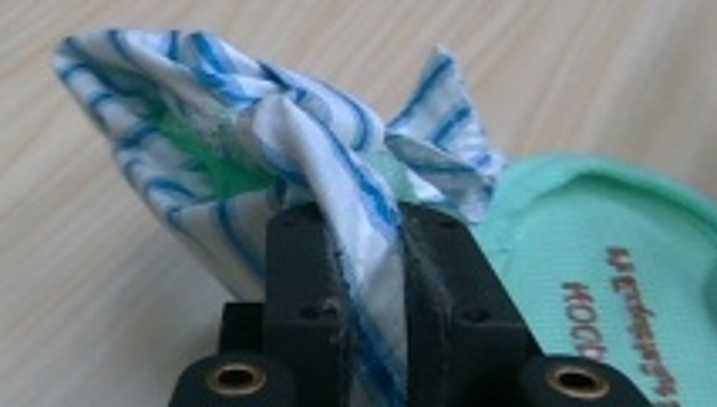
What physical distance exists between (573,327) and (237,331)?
0.172 metres

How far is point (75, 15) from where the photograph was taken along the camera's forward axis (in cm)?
30.3

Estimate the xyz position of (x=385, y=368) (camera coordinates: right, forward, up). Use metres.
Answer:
(0.003, 0.097, -0.022)

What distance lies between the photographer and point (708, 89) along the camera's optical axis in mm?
329

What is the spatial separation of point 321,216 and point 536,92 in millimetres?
223

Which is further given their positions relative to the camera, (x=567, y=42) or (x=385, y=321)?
(x=567, y=42)

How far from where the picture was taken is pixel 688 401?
22.9cm

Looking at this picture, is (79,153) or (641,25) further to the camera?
(641,25)

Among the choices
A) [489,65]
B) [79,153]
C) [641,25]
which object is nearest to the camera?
[79,153]

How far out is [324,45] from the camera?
0.311 meters

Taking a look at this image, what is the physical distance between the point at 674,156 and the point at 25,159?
24.7 cm

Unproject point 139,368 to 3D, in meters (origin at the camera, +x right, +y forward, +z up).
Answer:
(-0.064, 0.208, -0.048)

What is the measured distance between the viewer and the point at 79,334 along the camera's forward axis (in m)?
0.211

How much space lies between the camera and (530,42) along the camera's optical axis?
0.333m

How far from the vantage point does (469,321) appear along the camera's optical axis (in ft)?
0.264

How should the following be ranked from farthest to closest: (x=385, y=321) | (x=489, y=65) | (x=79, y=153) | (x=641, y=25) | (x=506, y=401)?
(x=641, y=25) > (x=489, y=65) > (x=79, y=153) > (x=385, y=321) > (x=506, y=401)

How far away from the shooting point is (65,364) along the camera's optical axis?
204 millimetres

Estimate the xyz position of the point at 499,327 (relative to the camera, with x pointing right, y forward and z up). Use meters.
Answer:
(0.015, 0.078, -0.013)

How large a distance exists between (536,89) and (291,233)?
0.763 feet

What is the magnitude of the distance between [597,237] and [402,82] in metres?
0.098

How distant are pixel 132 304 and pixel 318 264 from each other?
0.480ft

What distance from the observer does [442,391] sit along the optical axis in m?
0.080

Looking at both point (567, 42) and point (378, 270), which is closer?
point (378, 270)
